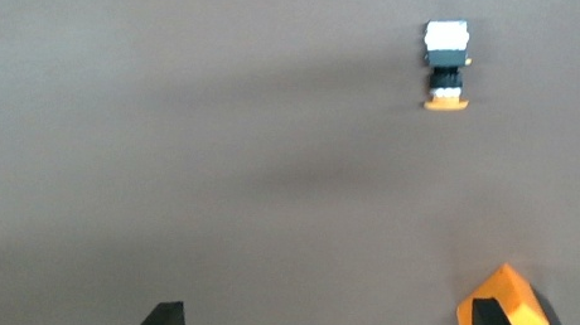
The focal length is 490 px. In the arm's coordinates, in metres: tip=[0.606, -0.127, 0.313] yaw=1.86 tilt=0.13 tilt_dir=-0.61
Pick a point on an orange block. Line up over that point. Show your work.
Orange block: at (513, 292)
Where the gripper would land: (379, 130)
Gap right in the image ≈ 0.125 m
Gap up in the image ≈ -0.141 m
Image right, in the arm's axes = (cos(yaw), sin(yaw)) = (cos(1.86), sin(1.86)) = (-0.285, 0.958)
Image up, in the arm's axes = (-sin(yaw), cos(yaw)) = (-0.958, -0.285)
Move = gap right × image right + gap up × image up = 0.125 × (-0.285, 0.958) + (-0.141) × (-0.958, -0.285) = (0.099, 0.160) m
New position = tip + move = (0.606, -0.127) + (0.099, 0.160) = (0.705, 0.033) m
Length of the move = √(0.099² + 0.160²) = 0.188 m
Lined up before the move (within 0.02 m)? 0.188 ≥ 0.02, so no
